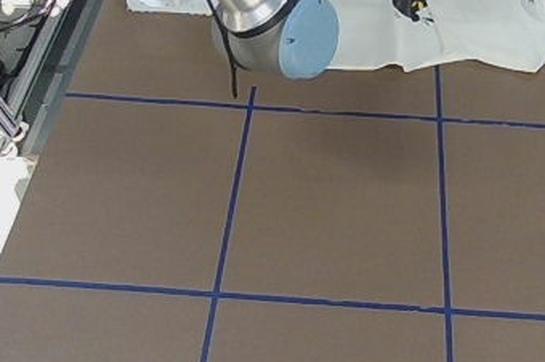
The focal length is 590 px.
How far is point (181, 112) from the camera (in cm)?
124.0
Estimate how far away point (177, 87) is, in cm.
128.0
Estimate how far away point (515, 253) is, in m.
1.065
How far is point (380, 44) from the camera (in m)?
1.351
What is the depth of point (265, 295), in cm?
102.1
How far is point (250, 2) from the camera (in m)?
0.775
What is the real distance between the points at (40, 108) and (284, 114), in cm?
146.8
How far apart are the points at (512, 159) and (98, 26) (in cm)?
97.5
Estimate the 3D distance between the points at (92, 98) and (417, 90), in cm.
69.6
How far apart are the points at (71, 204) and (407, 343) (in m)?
0.667
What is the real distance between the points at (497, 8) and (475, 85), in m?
0.246
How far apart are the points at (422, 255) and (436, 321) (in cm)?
11.8
